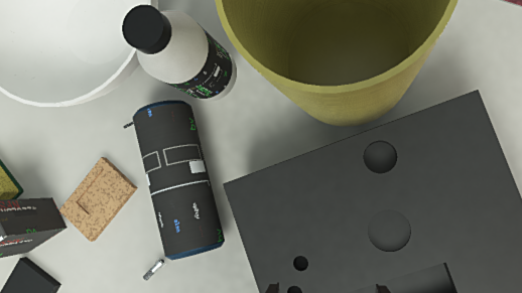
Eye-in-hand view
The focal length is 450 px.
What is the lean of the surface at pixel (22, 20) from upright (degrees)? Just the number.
41
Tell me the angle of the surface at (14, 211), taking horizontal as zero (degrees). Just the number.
90
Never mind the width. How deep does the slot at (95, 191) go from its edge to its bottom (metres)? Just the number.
0.003
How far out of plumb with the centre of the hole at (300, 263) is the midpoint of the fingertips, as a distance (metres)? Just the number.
0.044
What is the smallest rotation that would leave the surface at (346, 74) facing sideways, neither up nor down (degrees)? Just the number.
90
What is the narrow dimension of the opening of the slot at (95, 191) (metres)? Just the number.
0.019
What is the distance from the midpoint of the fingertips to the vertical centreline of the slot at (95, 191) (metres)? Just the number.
0.248
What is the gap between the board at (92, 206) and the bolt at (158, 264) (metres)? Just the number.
0.062
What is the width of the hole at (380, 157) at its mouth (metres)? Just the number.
0.024
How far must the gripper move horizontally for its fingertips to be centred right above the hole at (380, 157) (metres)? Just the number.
0.059
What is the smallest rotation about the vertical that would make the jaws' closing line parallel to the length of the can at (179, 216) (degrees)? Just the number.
75
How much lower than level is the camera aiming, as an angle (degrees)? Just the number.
76
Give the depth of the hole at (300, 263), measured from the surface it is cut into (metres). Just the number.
0.013
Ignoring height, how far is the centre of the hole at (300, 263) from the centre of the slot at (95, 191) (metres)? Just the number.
0.216
